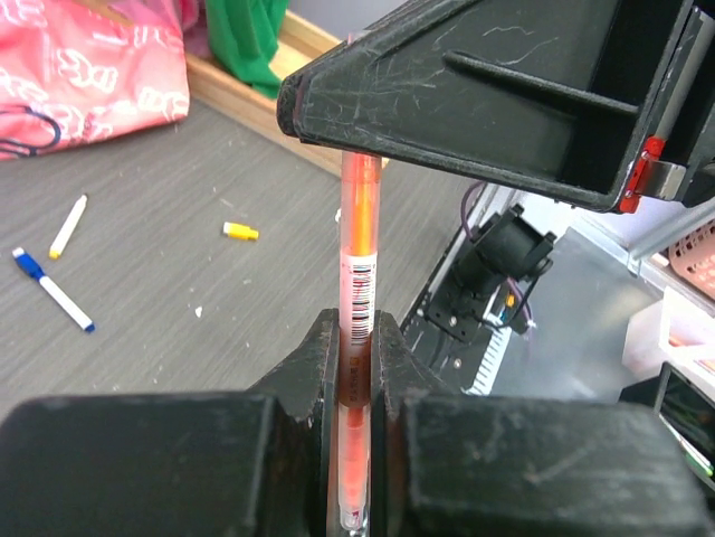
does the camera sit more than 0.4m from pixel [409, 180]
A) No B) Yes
B
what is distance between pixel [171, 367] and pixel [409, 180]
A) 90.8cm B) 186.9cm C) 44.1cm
C
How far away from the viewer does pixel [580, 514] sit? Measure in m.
0.029m
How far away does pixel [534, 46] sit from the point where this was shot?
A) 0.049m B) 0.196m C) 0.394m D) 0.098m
D
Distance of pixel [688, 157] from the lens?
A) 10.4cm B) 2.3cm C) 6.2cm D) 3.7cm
A
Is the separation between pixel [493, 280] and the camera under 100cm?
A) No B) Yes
B
